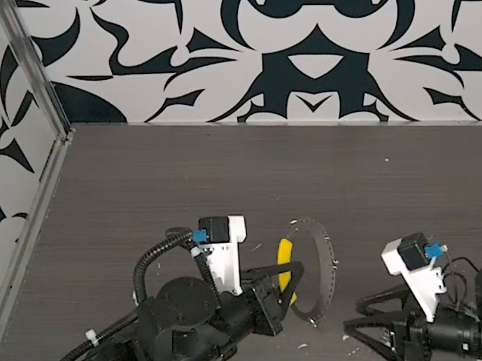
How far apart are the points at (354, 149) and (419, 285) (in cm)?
68.4
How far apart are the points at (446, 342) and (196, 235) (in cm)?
30.0
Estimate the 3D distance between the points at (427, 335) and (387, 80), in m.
0.719
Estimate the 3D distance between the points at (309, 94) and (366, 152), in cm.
18.7
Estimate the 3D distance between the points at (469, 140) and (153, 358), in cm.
96.7
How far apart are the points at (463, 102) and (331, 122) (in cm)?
30.9
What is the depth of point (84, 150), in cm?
123.8
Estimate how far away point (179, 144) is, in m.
1.220
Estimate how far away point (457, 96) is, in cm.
123.2
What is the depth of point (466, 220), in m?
1.068
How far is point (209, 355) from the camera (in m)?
0.561
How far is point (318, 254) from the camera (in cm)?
68.8
